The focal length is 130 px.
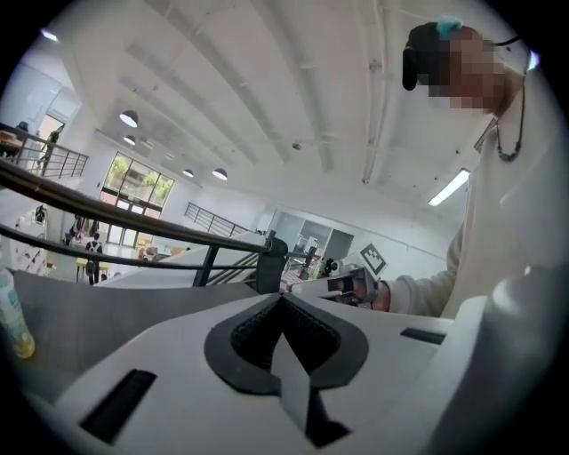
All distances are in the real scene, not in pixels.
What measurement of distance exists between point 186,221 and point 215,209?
2.224m

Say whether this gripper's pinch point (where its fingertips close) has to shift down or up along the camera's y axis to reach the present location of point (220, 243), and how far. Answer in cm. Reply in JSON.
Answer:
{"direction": "down", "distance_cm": 7.4}

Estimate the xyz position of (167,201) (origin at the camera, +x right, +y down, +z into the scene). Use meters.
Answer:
(-6.234, -1.286, 5.859)

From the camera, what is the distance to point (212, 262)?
2.824ft

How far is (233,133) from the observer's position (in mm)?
3903

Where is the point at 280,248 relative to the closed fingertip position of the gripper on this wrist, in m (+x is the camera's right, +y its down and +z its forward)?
(-0.030, 0.179, 1.194)

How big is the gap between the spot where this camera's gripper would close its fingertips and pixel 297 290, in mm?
91

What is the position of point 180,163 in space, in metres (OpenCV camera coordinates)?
(-5.198, -3.145, 5.420)

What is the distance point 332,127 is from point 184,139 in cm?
589.9

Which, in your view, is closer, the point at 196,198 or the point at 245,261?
the point at 245,261

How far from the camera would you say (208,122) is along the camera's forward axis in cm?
338.8

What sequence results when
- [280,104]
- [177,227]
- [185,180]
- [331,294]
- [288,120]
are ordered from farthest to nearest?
[185,180] → [288,120] → [280,104] → [177,227] → [331,294]

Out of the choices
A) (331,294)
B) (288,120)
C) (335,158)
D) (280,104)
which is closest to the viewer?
(331,294)

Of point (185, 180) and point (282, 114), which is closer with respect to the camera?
point (282, 114)

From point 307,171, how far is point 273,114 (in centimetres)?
208.3

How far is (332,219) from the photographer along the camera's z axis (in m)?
3.615

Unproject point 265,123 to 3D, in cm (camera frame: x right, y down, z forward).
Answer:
(-47.1, -278.8, 310.8)

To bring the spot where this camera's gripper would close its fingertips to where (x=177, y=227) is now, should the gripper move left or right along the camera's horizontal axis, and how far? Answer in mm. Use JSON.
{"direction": "left", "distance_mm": 575}

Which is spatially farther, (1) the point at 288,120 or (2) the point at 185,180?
(2) the point at 185,180

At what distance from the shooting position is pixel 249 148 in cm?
450.4

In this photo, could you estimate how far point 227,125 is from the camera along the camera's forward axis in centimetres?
358.2

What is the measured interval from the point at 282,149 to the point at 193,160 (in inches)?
201.18

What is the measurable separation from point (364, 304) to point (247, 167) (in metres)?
6.243

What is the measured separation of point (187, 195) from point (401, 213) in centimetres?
924.2

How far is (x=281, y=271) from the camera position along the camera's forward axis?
1.374m

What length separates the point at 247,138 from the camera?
3.967 m

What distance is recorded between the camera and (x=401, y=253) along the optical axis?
2.634 meters
